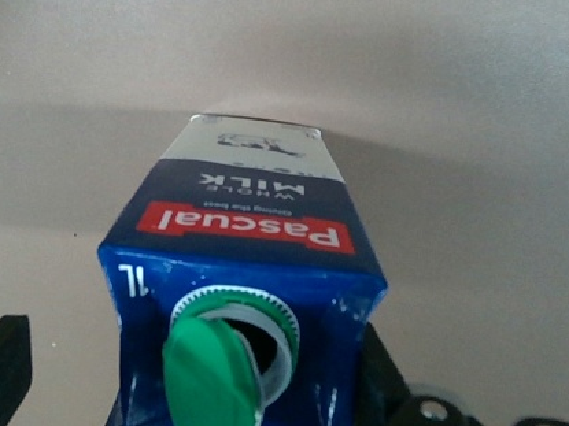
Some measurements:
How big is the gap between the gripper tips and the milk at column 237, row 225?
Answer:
1.8 inches
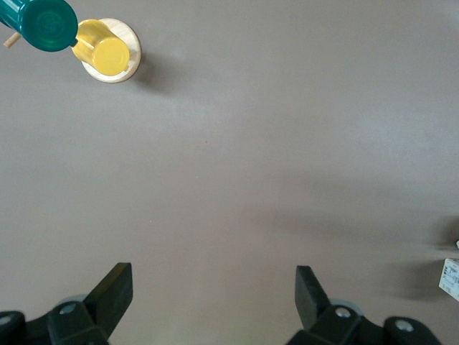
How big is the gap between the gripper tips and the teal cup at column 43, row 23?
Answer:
14.3 inches
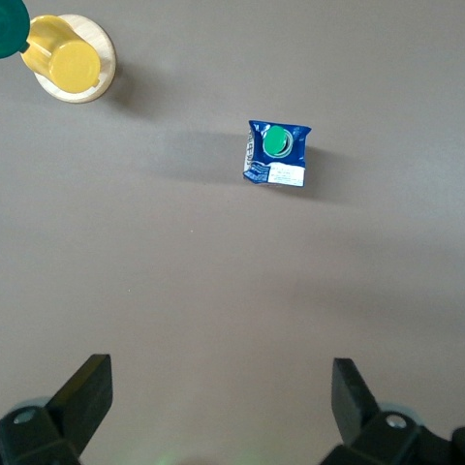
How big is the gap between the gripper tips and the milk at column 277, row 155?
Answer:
11.8 inches
